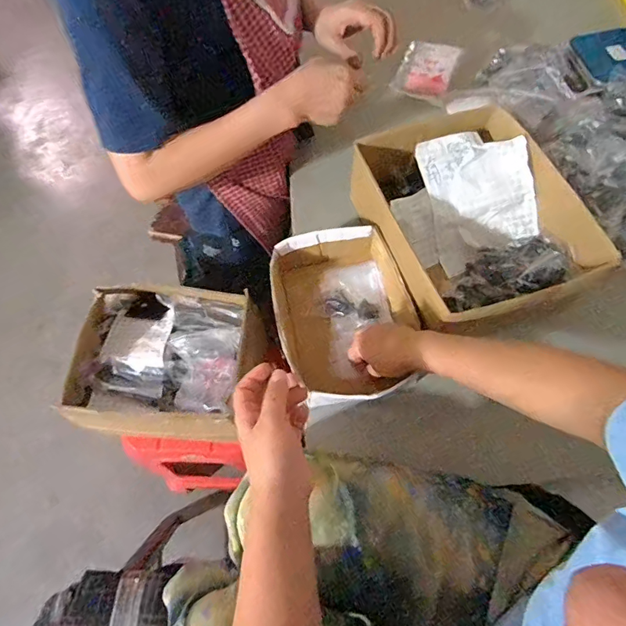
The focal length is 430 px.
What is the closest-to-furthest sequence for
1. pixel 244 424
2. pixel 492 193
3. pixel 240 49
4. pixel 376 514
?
1. pixel 244 424
2. pixel 376 514
3. pixel 240 49
4. pixel 492 193

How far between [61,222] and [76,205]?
0.102m

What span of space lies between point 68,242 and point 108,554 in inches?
52.56

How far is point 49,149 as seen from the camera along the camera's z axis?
214.5 cm

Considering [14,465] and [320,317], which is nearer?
[320,317]

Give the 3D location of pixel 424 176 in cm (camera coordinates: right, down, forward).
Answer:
(17.3, -21.1, 66.0)

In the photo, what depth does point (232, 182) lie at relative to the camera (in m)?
0.737

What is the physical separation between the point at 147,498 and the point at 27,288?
121.5 centimetres

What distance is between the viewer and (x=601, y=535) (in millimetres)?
293

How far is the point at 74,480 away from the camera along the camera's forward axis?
4.966 ft

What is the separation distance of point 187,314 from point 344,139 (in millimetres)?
443

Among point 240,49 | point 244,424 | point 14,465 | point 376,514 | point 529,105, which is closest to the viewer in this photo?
point 244,424

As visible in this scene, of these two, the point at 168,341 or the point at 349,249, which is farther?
the point at 168,341

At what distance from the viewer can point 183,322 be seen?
831 mm

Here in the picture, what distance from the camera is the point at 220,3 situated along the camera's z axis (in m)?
0.547

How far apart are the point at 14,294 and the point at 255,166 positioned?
6.227ft

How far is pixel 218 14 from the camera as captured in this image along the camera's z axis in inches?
21.70

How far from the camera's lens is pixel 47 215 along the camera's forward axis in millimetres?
1929

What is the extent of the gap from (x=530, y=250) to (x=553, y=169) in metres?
0.118

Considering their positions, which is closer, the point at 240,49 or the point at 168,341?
the point at 240,49

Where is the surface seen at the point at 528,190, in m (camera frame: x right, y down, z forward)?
(0.331, -0.188, 0.655)

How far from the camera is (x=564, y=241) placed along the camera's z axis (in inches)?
24.60

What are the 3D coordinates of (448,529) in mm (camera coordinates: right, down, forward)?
(143, 229, 449)
